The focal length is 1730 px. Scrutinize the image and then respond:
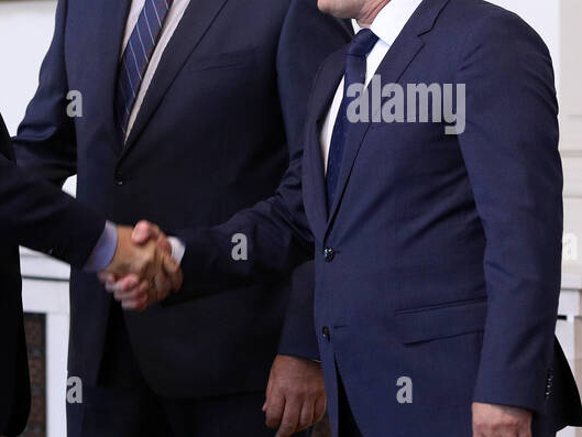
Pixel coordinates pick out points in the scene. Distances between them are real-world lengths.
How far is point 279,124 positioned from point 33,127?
626 millimetres

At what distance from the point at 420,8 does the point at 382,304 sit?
0.56m

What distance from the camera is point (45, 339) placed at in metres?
6.24

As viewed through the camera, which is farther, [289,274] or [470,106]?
[289,274]

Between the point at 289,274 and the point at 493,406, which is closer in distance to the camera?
the point at 493,406

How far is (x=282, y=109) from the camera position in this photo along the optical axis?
3.79 m

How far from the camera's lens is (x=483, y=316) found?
3090mm

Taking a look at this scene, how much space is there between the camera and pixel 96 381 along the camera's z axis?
379cm

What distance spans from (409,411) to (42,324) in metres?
3.33

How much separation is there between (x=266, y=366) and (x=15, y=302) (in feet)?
1.80

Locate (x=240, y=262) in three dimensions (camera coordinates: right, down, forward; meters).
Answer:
(-0.11, 0.09, 3.65)

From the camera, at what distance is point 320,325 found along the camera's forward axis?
332cm

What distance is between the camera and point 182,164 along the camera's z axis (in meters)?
3.77

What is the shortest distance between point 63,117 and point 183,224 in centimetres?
47

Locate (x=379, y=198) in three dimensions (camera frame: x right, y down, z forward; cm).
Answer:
(16, -4, 316)

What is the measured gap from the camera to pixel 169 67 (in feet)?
12.4

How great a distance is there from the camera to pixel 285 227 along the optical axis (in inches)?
144

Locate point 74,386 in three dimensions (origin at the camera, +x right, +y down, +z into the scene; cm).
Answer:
(-47, 37, 383)

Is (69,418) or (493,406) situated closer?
(493,406)

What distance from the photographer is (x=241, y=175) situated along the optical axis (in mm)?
3782

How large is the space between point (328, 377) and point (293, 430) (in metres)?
0.42
